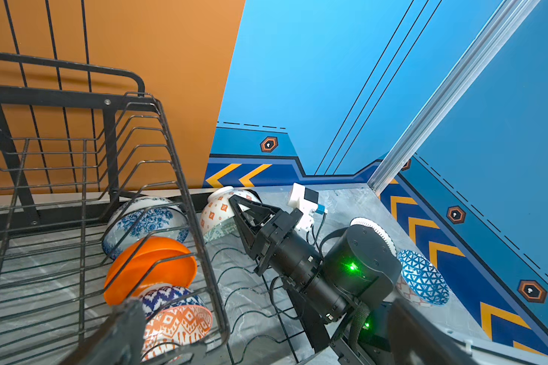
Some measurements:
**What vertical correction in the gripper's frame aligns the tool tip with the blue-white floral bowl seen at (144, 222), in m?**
0.127 m down.

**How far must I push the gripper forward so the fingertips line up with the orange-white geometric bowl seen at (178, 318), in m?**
0.118 m.

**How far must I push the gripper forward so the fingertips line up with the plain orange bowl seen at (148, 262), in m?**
0.170 m.

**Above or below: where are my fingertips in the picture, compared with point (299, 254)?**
Below.

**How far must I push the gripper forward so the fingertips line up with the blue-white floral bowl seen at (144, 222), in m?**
0.220 m.

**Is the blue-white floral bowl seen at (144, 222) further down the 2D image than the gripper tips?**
Nope.

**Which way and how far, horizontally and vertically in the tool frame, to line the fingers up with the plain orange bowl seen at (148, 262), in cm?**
14.5 cm to the left; 14.6 cm down.

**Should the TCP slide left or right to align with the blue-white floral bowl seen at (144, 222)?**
Left.

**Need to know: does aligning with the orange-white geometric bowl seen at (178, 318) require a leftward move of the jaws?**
Yep.

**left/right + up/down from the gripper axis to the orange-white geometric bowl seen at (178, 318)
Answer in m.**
0.096 m to the left; 0.172 m down.

